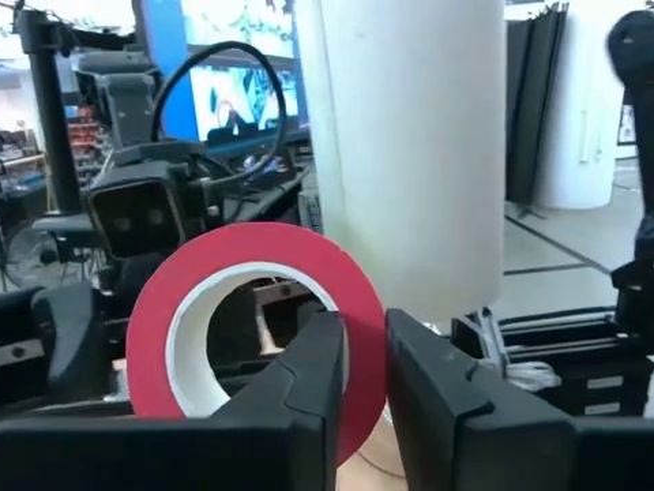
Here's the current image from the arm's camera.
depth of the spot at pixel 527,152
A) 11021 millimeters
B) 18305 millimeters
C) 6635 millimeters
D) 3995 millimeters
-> D
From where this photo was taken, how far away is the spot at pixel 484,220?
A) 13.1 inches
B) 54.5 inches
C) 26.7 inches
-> A
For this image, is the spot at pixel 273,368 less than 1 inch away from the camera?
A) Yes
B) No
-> B
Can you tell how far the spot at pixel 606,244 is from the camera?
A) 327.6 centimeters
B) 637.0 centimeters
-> A
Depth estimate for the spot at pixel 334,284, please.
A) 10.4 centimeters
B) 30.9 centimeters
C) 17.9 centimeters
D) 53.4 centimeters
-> A
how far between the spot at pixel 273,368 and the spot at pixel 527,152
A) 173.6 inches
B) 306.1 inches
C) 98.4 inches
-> A
